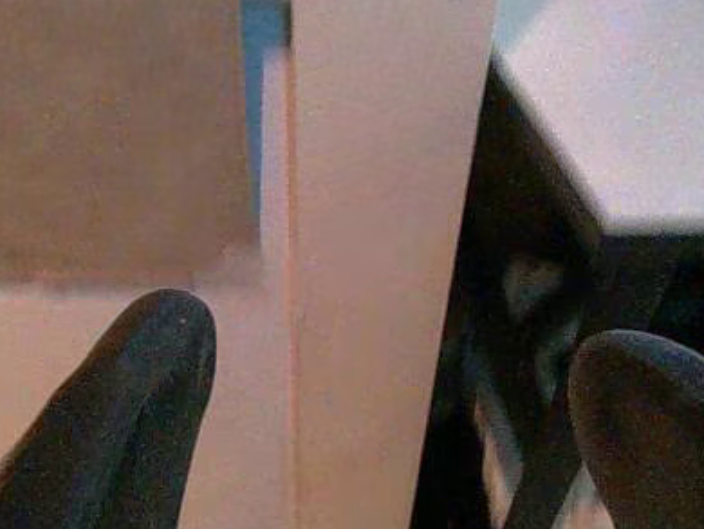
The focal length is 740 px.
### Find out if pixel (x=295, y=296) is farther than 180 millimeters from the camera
yes

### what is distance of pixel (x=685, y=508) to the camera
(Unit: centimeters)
Approximately 7.8 centimeters.

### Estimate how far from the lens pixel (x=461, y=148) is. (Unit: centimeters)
36.7 centimeters, roughly.

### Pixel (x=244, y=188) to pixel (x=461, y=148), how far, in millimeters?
Roughly 110 millimeters in a straight line.

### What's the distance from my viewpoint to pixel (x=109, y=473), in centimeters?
Estimated at 6.5 centimeters.

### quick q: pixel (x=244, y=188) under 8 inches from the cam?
no

